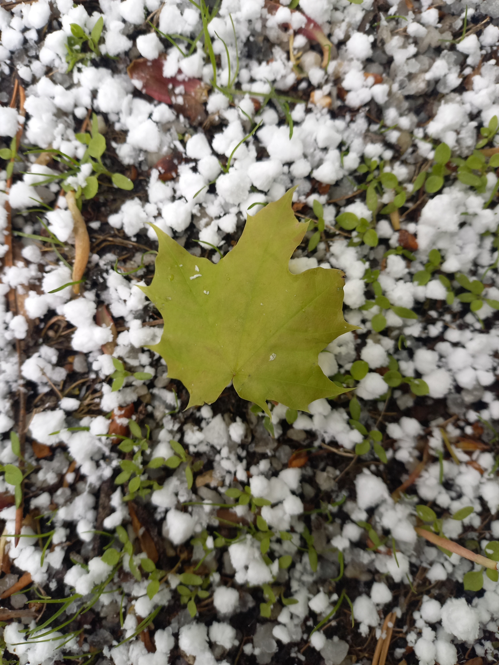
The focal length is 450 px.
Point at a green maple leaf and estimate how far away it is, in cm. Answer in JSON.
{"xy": [248, 315], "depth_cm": 11.8}
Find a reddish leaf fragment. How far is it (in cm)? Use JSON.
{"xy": [170, 88], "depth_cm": 13.6}
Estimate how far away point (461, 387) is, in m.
0.140
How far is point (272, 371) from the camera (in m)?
0.120
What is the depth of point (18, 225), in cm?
13.7
